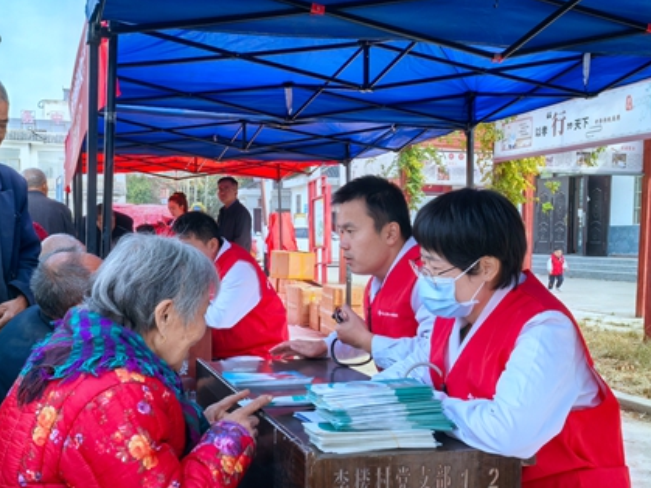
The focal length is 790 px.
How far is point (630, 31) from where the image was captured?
3605 mm

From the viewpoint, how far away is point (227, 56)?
420cm

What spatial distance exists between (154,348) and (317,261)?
12914mm

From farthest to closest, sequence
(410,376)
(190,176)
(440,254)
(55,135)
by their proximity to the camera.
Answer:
1. (55,135)
2. (190,176)
3. (410,376)
4. (440,254)

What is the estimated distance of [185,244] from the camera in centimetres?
175

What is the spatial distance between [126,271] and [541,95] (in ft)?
13.2

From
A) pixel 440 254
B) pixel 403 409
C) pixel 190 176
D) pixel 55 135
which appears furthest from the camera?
pixel 55 135

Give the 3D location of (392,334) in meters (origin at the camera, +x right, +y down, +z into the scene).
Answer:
(0.25, 0.35, 3.01)

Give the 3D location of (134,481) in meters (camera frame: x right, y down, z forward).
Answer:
(-0.34, 0.43, 1.37)

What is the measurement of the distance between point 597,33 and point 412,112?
2.02 metres

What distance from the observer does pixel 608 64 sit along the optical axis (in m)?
4.61

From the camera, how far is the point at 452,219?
6.37ft

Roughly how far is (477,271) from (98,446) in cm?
100

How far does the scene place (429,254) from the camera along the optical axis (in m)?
2.00

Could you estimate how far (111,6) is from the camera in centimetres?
315

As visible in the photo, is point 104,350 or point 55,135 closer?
point 104,350

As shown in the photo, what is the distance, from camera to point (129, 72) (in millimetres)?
4882

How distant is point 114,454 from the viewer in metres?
1.37

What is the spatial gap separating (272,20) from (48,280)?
5.55 ft

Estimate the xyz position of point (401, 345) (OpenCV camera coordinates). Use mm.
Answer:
(262, 353, 2721)

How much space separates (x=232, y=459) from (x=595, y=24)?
2844 millimetres

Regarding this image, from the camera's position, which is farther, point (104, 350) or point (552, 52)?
point (552, 52)

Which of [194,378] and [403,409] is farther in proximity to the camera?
[194,378]
